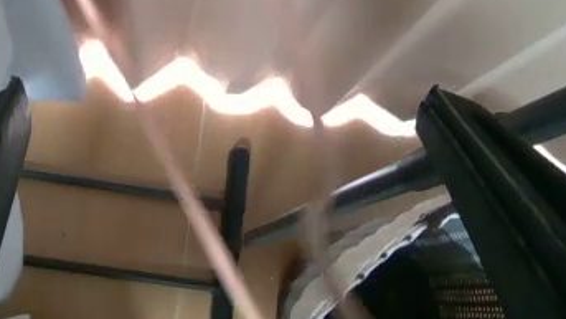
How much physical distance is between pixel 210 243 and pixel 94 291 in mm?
228

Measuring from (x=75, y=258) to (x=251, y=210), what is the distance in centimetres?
34.3

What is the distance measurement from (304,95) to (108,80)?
394 mm

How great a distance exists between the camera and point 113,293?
0.947 m

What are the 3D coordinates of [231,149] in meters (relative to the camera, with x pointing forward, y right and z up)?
(1.045, -0.102, 0.020)

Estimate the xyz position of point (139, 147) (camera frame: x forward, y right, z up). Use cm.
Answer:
(99.2, -27.3, 2.2)

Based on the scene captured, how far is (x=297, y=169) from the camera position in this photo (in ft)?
3.574

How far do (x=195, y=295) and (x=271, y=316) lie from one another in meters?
0.149

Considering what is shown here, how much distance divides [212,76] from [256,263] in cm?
37.2

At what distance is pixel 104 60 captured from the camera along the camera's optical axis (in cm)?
99.5

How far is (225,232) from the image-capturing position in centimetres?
101.8

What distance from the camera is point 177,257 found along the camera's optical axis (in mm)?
994

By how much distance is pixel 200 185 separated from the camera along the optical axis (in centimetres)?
102.3

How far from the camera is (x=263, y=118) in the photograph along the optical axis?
1079mm

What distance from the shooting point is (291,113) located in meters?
1.100

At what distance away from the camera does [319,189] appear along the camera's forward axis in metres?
1.105

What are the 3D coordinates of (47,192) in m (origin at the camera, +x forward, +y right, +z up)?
(0.932, -0.432, -0.062)
